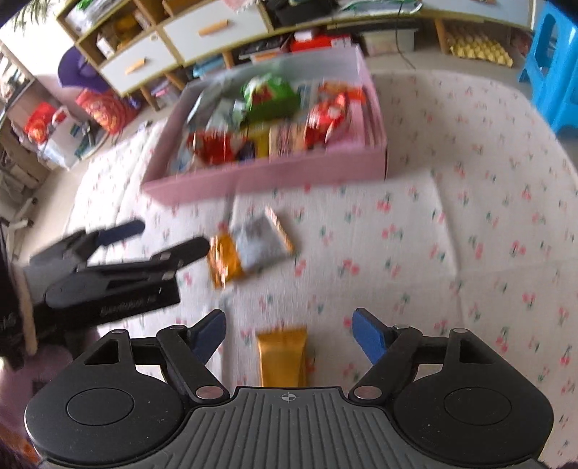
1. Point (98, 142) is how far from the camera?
Around 1.211 m
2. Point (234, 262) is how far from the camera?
Around 0.225 m
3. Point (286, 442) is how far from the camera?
Around 0.042 m
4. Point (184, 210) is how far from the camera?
Around 0.280 m
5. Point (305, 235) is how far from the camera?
Around 0.229 m
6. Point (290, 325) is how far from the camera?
Around 0.202 m
